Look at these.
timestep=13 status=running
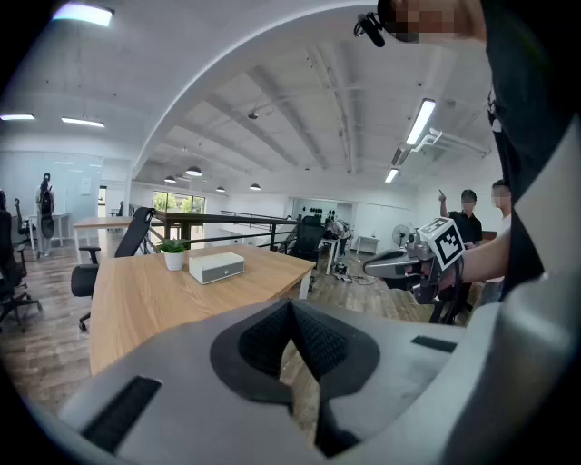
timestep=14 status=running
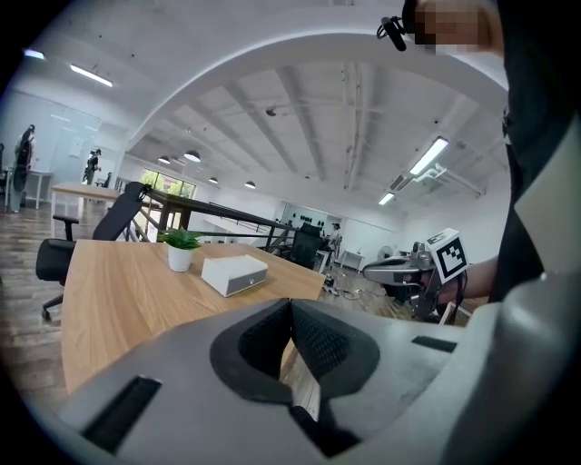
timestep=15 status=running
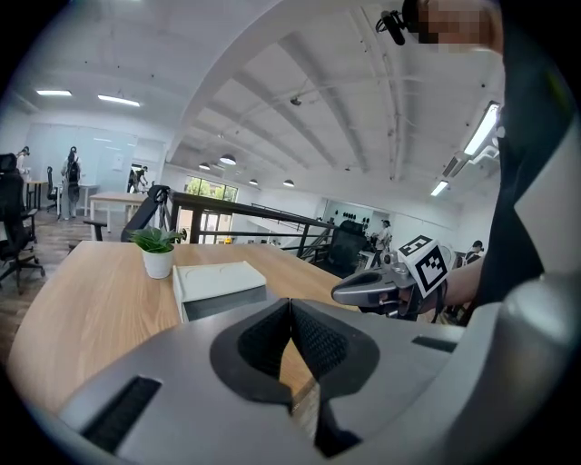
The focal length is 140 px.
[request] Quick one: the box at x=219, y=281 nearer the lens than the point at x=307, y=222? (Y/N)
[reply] Y
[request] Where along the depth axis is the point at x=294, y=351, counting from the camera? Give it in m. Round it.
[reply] Looks like 0.3 m.
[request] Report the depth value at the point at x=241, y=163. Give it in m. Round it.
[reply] Roughly 6.1 m.
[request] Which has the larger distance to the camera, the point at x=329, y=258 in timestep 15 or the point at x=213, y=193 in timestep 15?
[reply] Probably the point at x=213, y=193 in timestep 15.
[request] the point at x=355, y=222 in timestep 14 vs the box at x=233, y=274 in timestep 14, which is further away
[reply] The point at x=355, y=222 in timestep 14 is more distant.
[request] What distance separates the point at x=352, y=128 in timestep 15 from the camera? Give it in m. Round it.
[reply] 2.9 m or so.
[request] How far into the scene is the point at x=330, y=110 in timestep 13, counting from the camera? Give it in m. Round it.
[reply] The point at x=330, y=110 in timestep 13 sits about 2.4 m away.
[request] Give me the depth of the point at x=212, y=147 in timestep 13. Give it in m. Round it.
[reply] Roughly 4.2 m from the viewpoint.
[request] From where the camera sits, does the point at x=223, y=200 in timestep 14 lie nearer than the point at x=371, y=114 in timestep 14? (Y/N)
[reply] N
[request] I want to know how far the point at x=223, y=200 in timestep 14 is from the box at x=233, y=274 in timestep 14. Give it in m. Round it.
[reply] About 6.5 m apart.
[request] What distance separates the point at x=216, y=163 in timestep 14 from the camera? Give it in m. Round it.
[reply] Approximately 5.6 m.
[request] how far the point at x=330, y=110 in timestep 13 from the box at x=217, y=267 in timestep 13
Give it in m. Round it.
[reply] About 3.6 m, straight-line.
